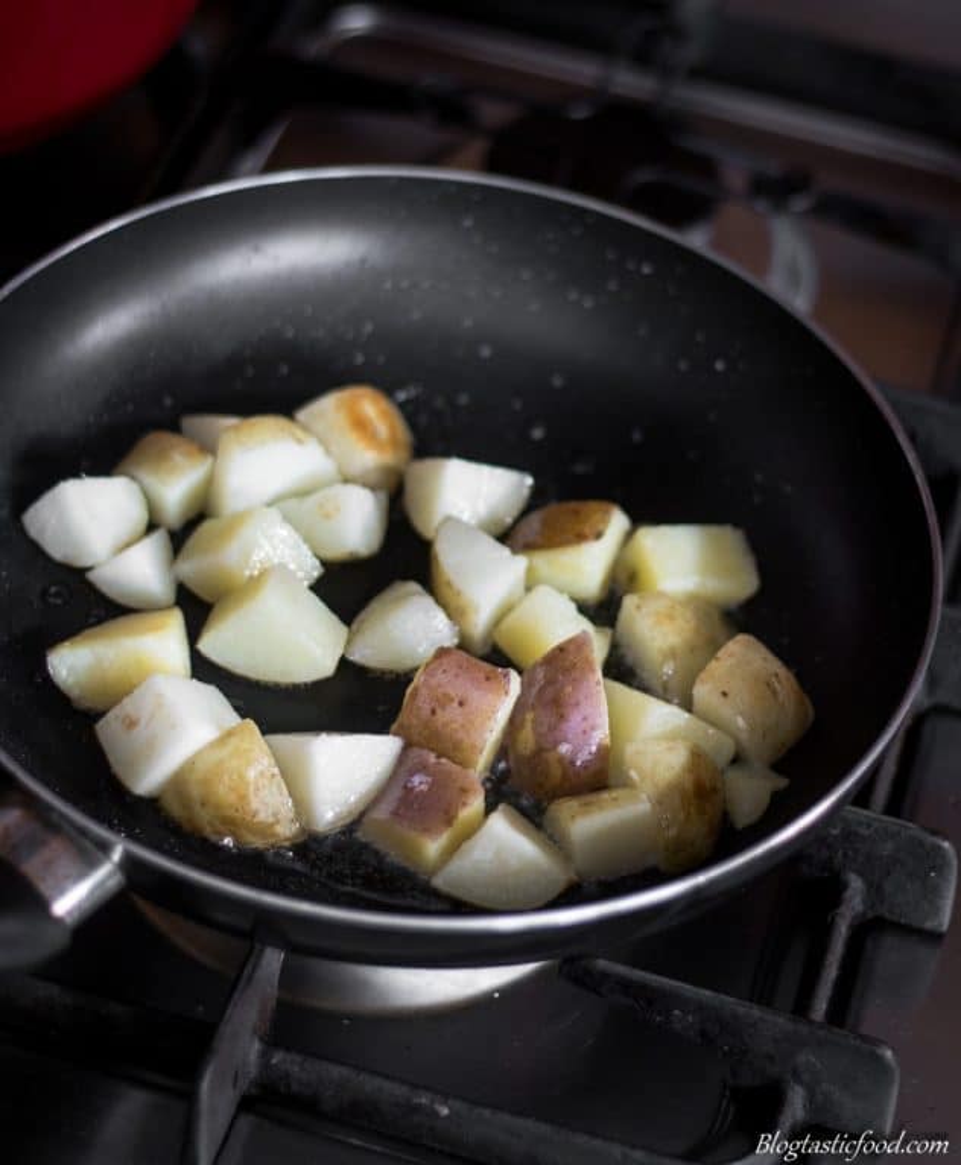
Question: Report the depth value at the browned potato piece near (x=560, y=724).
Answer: 59.4 centimetres

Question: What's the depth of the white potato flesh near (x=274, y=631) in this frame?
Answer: 62.0 centimetres

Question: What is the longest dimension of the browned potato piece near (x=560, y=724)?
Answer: 4.4 centimetres

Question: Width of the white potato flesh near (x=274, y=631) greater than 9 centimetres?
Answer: No

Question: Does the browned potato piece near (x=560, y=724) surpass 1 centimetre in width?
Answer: Yes

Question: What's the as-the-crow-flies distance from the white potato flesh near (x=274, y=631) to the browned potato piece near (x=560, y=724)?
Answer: 8.5 centimetres

